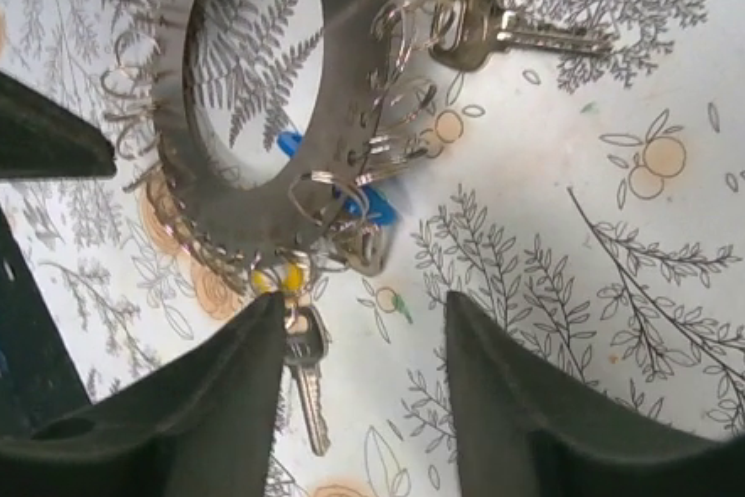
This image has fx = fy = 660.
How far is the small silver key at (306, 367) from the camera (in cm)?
23.7
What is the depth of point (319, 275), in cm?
22.9
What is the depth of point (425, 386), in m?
0.207
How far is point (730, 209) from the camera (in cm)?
15.4
